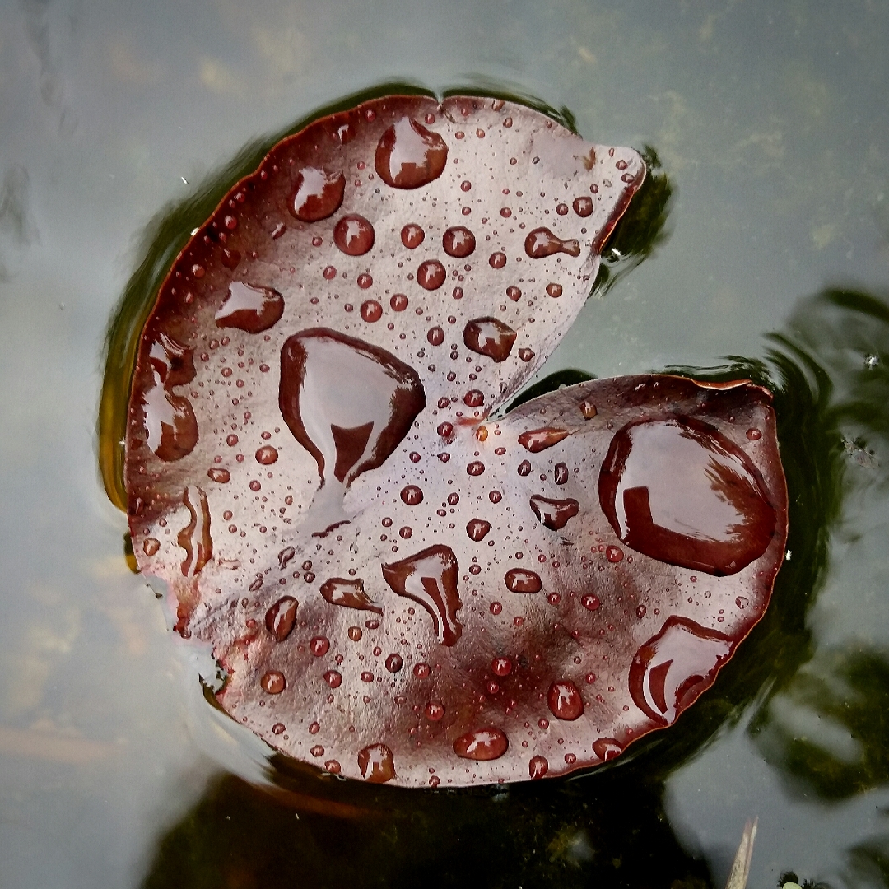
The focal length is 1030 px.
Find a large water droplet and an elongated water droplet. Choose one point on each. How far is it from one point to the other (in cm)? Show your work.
Large water droplet: pixel (345, 410), depth ≈ 11.7 cm
Elongated water droplet: pixel (685, 495), depth ≈ 11.9 cm
Difference across the image ≈ 4.0 cm
Depth difference = 11.9 - 11.7 = 0.2 cm
Straight-line distance = √(difference across the image² + depth difference²) = √(4.0² + 0.2²) = 4.0 cm
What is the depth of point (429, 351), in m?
0.118
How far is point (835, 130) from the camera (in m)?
0.127
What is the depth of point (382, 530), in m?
0.118
